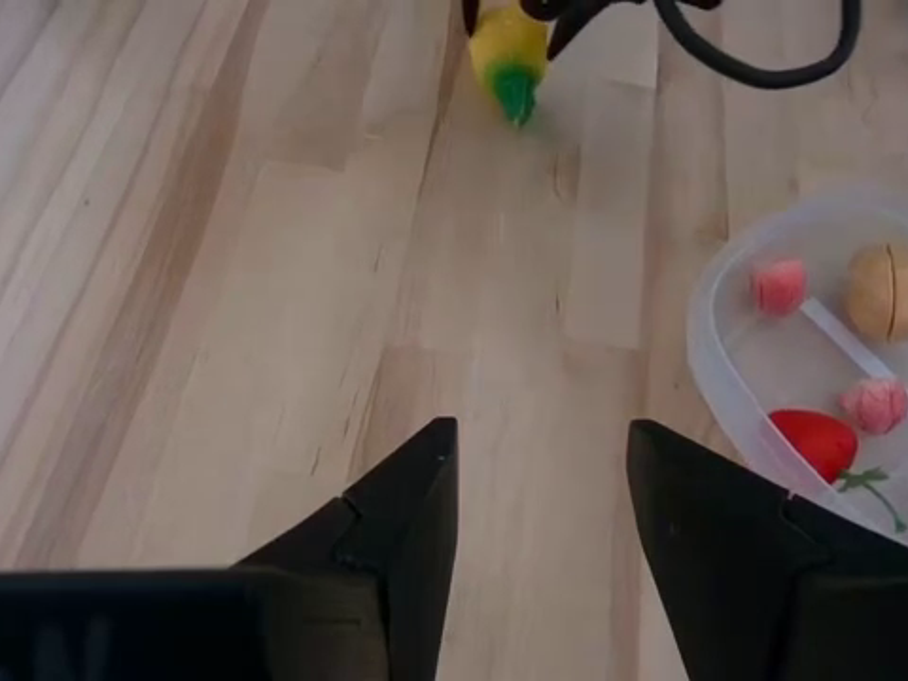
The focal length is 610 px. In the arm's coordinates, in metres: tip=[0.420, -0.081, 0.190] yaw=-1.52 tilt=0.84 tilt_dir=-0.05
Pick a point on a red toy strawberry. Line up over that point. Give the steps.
Red toy strawberry: at (821, 437)
Going straight down, the gripper lands at: (469, 585)
Gap right in the picture: about 0.163 m
Gap up in the picture: about 0.062 m
Picture right, in the arm's axes = (cos(yaw), sin(yaw)) = (cos(-1.52), sin(-1.52)) = (0.051, -0.999)
Picture up, in the arm's axes = (-sin(yaw), cos(yaw)) = (0.999, 0.051)
Move = gap right * picture right + gap up * picture up = 0.163 * (0.051, -0.999) + 0.062 * (0.999, 0.051) = (0.070, -0.160) m
Goal = tip + move = (0.420, -0.081) + (0.070, -0.160) = (0.490, -0.241) m
Distance to move = sqrt(0.070^2 + (-0.160)^2) = 0.175 m
Lined up to begin with (within 0.02 m)? 0.175 >= 0.02, so no
